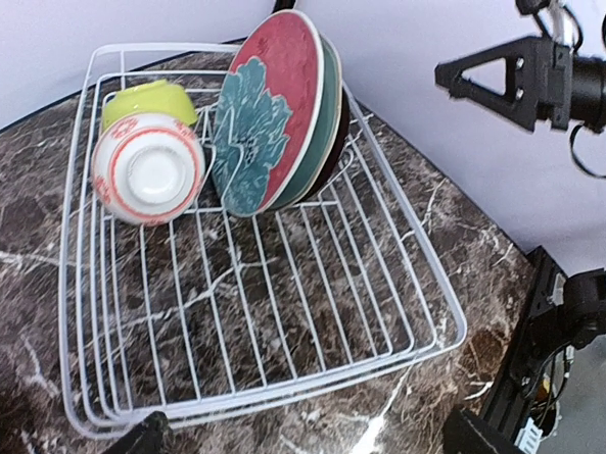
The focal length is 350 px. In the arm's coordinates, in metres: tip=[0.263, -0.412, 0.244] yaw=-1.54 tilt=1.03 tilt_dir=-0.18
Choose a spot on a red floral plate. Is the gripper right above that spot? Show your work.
Red floral plate: at (278, 112)
Where the gripper would land: (224, 440)
Error right in the picture: about 0.007 m
Error up in the picture: about 0.277 m
Picture right, in the arm's axes = (cos(yaw), sin(yaw)) = (cos(-1.54), sin(-1.54)) = (0.031, -1.000)
Picture up, in the arm's axes = (-sin(yaw), cos(yaw)) = (1.000, 0.031)
Move = error right * picture right + error up * picture up = 0.007 * (0.031, -1.000) + 0.277 * (1.000, 0.031) = (0.277, 0.002) m
Target = tip + move = (0.263, -0.412) + (0.277, 0.002) = (0.540, -0.410) m
Distance to move = sqrt(0.277^2 + 0.002^2) = 0.277 m
Lined up (within 0.02 m)? 0.277 >= 0.02, so no
